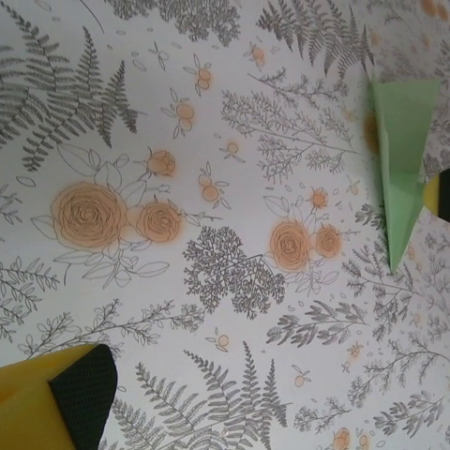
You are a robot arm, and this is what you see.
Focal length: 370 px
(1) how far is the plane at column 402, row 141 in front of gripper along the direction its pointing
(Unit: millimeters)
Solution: About 302 mm, forward only.
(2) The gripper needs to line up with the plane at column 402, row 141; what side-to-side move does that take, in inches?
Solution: 4.9 in to the right to line up with the plane at column 402, row 141.
